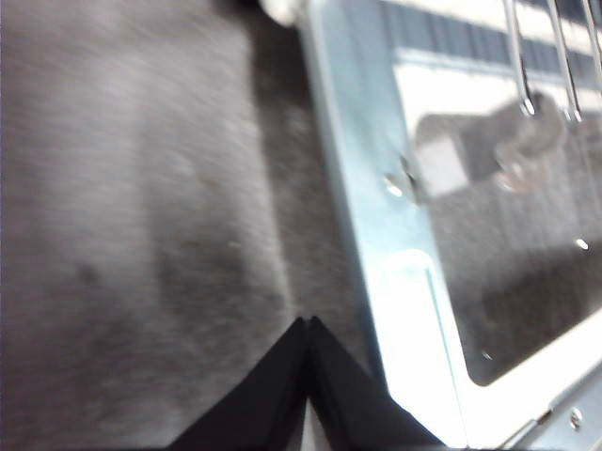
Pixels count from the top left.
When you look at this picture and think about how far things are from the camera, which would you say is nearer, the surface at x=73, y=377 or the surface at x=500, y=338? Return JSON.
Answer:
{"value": "surface at x=73, y=377"}
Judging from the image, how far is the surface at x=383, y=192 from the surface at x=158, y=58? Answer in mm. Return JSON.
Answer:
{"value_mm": 80}
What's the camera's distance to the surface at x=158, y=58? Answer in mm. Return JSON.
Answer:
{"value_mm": 133}
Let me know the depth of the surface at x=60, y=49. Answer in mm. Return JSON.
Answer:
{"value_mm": 117}
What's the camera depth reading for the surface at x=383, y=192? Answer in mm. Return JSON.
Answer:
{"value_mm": 120}
